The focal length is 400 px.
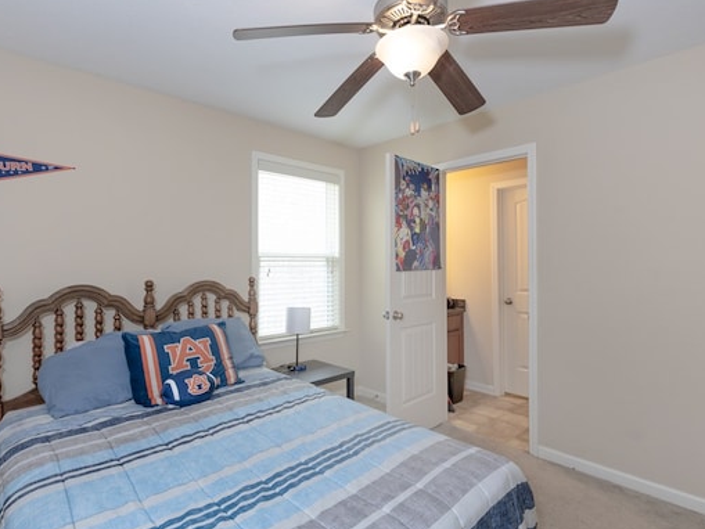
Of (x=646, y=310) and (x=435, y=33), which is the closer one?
(x=435, y=33)

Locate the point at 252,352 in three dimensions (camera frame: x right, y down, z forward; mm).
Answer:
(-669, 582, 2613)

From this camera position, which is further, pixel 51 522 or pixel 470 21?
pixel 470 21

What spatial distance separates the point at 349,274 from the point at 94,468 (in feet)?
9.38

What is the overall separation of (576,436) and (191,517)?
2559 millimetres

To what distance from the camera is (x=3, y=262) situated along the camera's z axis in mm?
2103

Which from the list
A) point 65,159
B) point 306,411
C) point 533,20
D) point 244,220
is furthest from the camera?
point 244,220

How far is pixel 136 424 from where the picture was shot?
1.72m

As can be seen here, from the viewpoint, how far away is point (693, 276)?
229cm

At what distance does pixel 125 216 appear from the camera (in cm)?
253

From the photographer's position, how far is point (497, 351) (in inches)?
166

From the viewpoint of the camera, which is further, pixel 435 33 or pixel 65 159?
pixel 65 159

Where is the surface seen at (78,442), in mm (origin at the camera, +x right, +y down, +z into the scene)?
(-1090, 704, 1535)

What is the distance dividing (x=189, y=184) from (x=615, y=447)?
3.34 meters

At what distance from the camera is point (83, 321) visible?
233cm

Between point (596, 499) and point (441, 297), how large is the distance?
1648mm

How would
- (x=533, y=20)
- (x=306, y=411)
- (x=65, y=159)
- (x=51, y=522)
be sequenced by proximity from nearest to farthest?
(x=51, y=522), (x=533, y=20), (x=306, y=411), (x=65, y=159)

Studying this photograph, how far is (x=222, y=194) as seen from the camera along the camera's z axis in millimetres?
3019

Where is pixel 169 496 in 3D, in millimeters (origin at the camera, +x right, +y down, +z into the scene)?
(-560, 706, 1196)

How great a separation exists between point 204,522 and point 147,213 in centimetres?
213

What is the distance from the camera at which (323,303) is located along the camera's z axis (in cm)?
382

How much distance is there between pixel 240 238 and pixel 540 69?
7.81 feet

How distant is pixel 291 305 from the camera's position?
3.53 m
